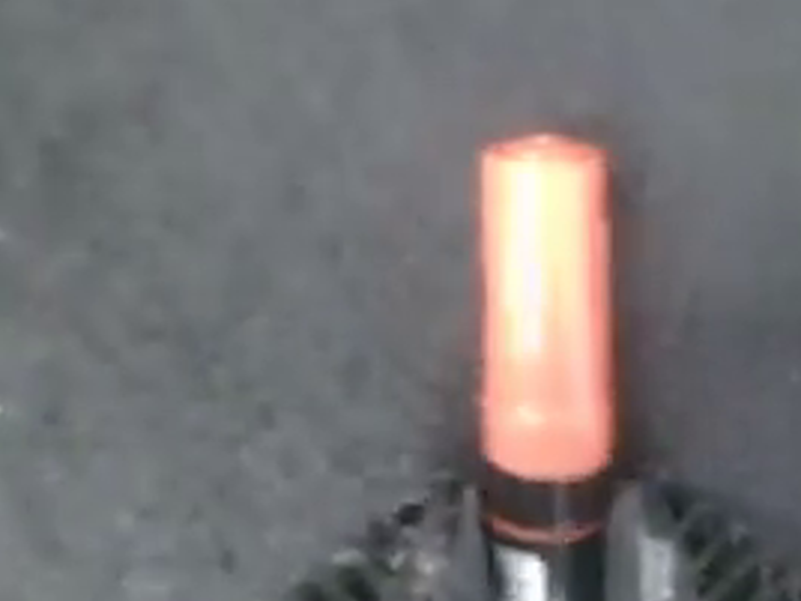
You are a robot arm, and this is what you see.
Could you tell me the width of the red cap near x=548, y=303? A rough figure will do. About 1cm.
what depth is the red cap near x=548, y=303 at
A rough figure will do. About 10cm.
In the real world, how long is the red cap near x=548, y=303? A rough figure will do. About 3cm.
